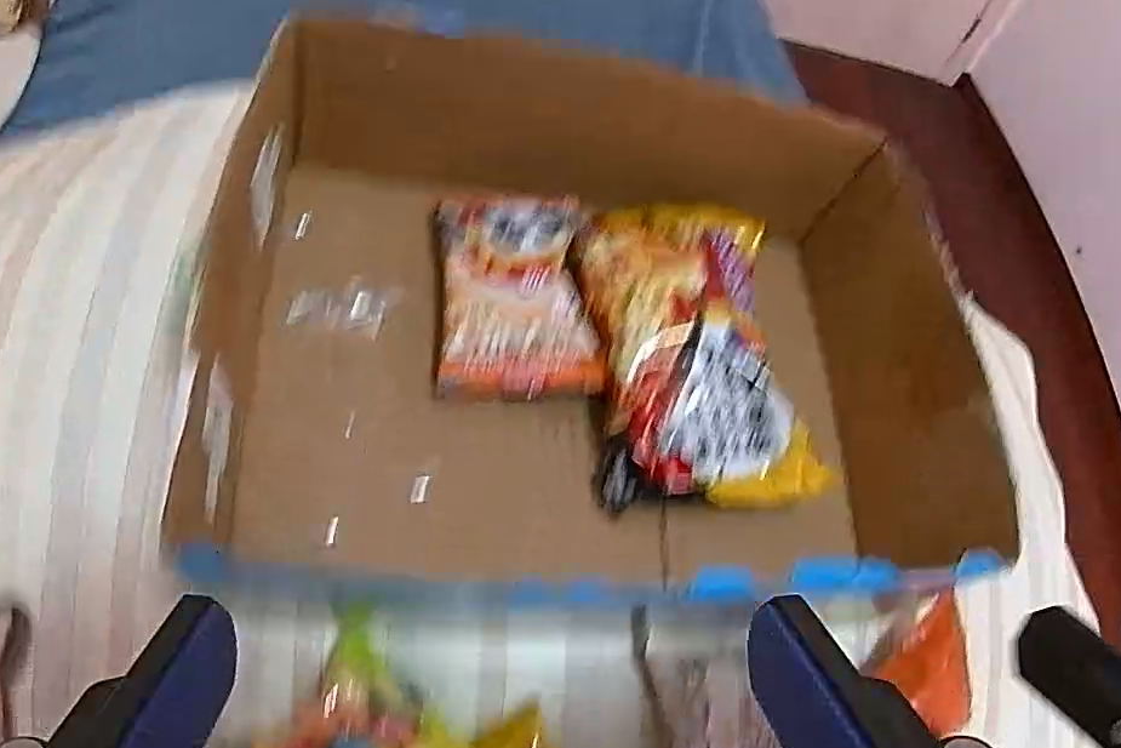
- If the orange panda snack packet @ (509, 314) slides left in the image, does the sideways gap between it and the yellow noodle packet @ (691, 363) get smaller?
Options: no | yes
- no
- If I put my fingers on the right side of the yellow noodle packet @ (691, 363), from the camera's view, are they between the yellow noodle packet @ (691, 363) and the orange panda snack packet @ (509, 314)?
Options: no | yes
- no
